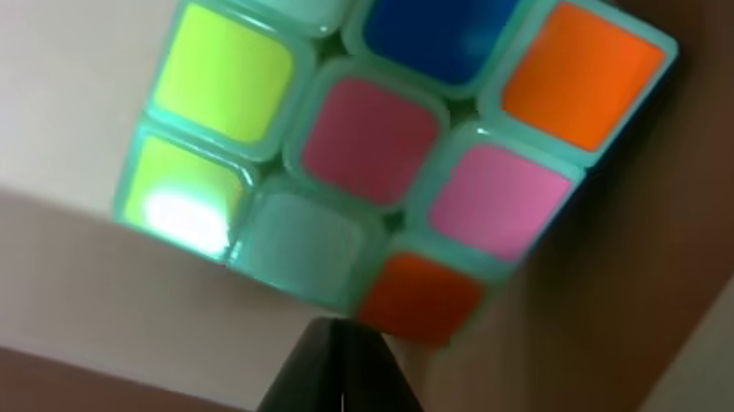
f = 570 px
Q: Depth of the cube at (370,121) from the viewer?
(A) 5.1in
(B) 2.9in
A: (B)
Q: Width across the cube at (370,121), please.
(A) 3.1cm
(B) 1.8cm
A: (B)
